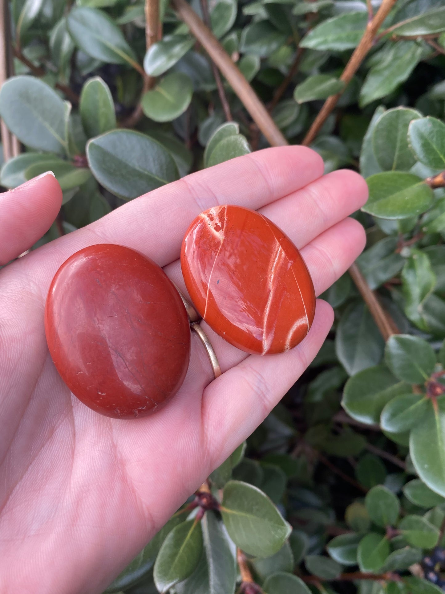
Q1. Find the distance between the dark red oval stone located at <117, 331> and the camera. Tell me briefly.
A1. Maybe 173 mm.

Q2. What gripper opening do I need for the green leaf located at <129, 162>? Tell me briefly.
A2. Around 24 mm across.

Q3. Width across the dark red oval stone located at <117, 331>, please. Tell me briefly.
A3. About 43 mm.

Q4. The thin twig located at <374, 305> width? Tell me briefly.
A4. About 5 mm, judging by the image.

